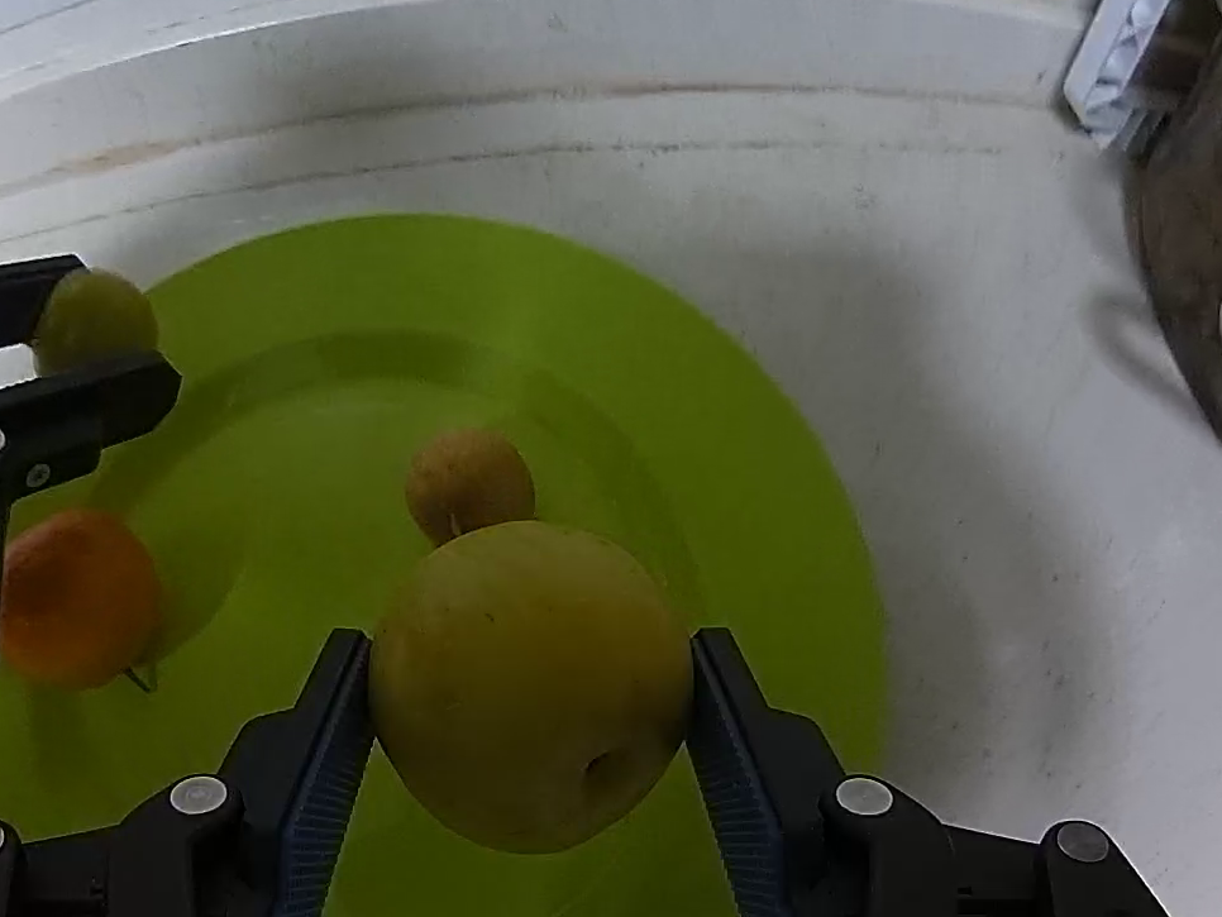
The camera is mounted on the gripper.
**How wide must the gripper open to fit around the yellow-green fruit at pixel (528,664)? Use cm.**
4.2

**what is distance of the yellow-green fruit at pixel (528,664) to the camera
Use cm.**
9.0

